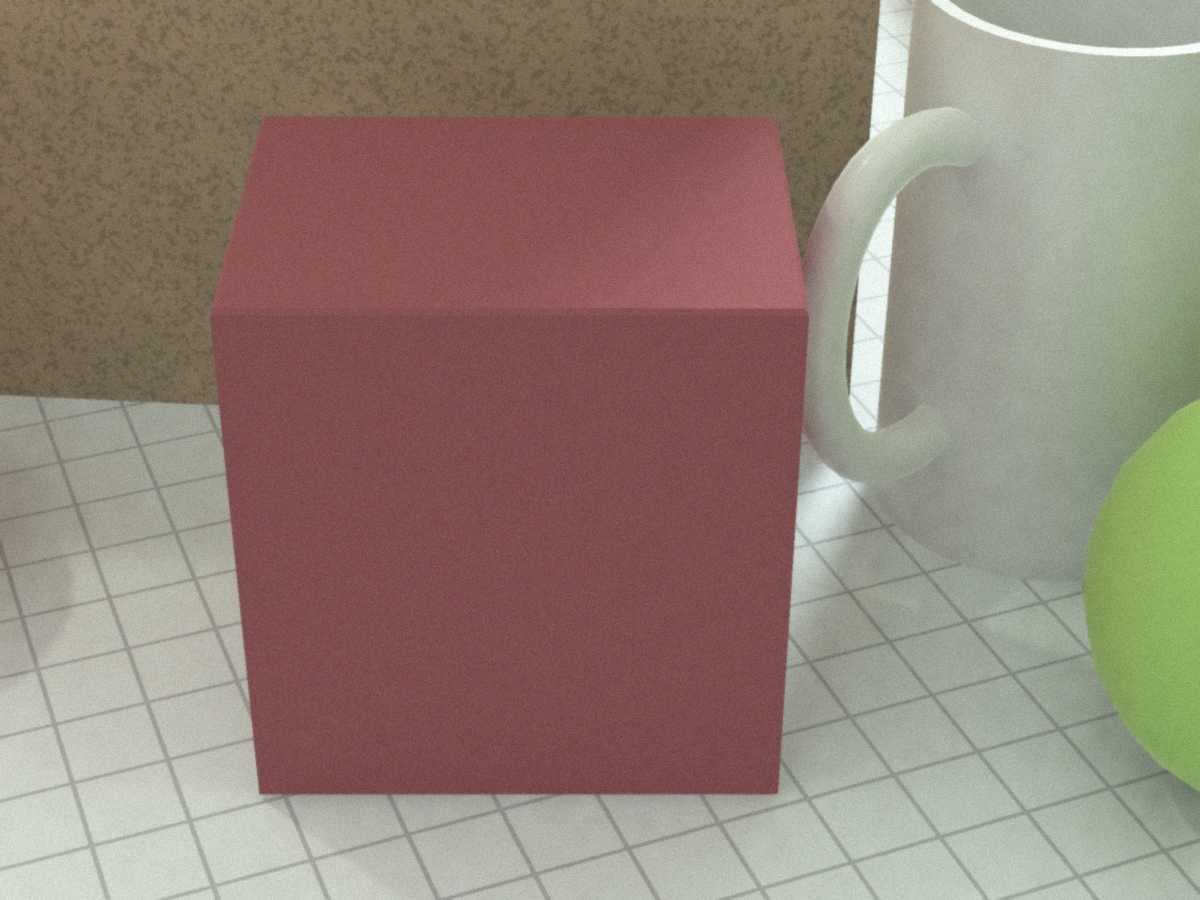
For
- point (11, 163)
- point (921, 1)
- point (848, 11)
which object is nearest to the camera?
point (921, 1)

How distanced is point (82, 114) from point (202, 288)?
44 millimetres

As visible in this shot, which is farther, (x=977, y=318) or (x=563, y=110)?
(x=563, y=110)

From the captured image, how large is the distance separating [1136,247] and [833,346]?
0.057 m

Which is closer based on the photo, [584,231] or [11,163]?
[584,231]

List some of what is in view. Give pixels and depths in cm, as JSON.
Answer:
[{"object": "box", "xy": [513, 452], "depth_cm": 35.0}]

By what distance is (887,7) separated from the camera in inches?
26.67

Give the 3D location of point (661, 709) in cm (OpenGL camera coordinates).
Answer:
(1.0, -4.3, -37.9)

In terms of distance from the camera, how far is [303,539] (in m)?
0.359

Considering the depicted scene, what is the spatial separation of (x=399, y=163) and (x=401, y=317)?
0.159ft

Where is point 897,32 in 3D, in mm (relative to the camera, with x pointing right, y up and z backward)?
(86, 121, -662)

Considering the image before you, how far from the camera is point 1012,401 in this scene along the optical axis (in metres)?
0.422

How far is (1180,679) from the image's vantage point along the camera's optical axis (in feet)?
1.168

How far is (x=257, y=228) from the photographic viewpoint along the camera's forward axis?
35.7 cm

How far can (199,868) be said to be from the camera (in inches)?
14.77

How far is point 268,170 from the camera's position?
1.227 ft

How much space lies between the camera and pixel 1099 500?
1.416 ft

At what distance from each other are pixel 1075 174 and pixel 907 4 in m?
0.298
